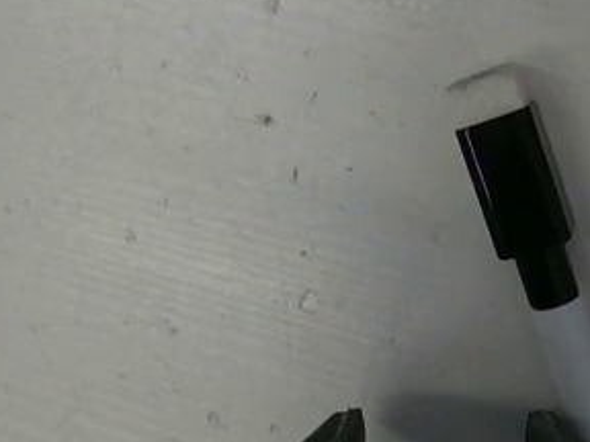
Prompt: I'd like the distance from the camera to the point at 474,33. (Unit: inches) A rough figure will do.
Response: 5 in or so.

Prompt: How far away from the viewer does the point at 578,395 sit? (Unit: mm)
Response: 138 mm, roughly.

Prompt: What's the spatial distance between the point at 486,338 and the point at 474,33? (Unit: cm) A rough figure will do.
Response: The distance is about 5 cm.

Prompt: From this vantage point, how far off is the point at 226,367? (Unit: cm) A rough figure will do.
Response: About 17 cm.

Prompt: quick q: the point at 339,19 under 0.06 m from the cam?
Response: No

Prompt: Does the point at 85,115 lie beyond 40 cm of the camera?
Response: No

